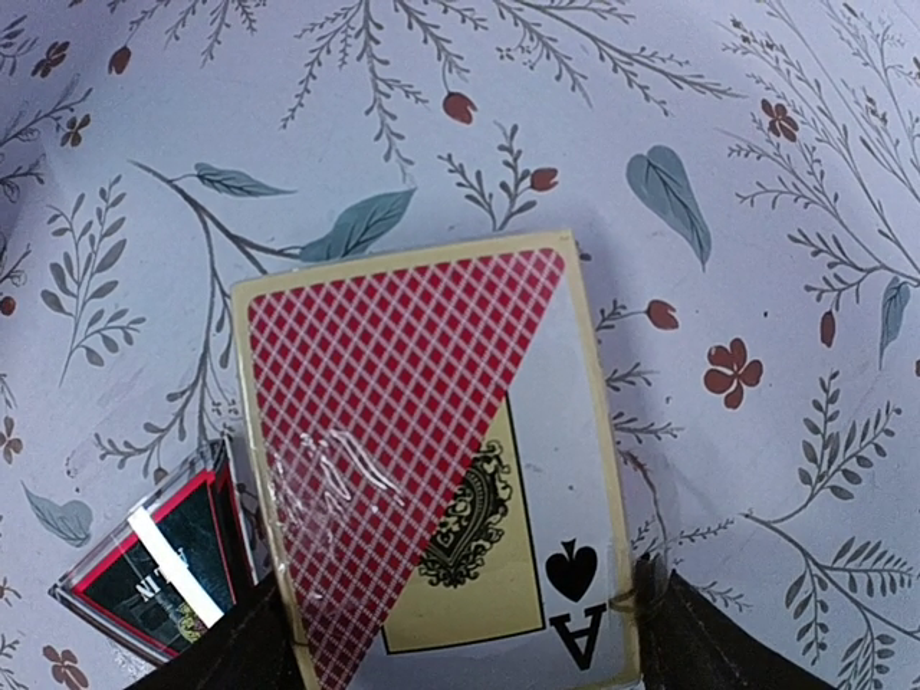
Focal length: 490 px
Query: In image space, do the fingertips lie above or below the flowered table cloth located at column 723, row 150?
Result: below
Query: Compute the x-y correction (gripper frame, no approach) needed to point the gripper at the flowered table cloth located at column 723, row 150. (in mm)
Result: right by 70 mm, then up by 86 mm
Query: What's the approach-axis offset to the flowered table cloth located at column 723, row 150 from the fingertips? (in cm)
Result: roughly 6.3 cm
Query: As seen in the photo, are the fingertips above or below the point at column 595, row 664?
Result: above
